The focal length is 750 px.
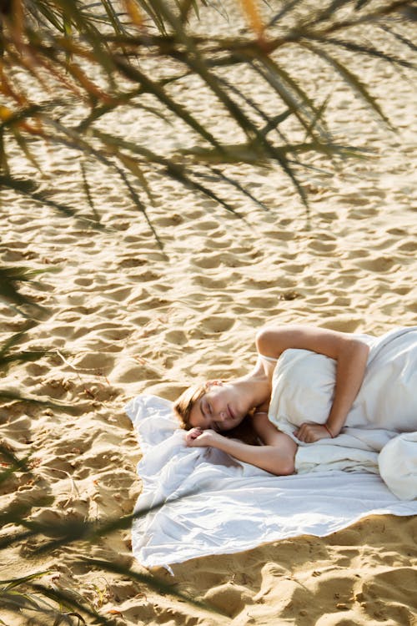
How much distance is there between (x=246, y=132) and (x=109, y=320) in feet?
10.3

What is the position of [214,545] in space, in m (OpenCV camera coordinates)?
(0.02, 0.73, 2.36)

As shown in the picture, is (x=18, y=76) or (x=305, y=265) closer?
(x=305, y=265)

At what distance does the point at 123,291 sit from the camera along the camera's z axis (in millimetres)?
4133

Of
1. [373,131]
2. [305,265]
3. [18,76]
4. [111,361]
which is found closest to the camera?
[111,361]

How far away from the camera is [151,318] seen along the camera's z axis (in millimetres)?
3828

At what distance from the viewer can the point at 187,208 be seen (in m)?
5.36

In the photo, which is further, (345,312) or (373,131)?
(373,131)

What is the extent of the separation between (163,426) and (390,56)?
7.97 feet

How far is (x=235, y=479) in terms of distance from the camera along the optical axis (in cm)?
265

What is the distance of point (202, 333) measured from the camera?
12.1 ft

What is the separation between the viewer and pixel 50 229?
5.04 meters

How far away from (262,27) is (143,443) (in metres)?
2.35

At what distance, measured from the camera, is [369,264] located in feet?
14.0

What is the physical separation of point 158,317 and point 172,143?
2.91 metres

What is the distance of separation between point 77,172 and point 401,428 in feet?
12.7

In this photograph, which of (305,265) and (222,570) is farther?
(305,265)

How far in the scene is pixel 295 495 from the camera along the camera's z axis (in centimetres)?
255

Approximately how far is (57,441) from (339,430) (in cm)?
107

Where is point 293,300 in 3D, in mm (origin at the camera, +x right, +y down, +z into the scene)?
(447, -68, 3939)

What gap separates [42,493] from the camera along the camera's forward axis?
2570mm

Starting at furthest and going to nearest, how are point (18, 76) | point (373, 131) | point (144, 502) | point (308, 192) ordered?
point (18, 76) → point (373, 131) → point (308, 192) → point (144, 502)

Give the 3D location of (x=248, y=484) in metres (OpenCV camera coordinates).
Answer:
(0.14, 0.60, 2.62)
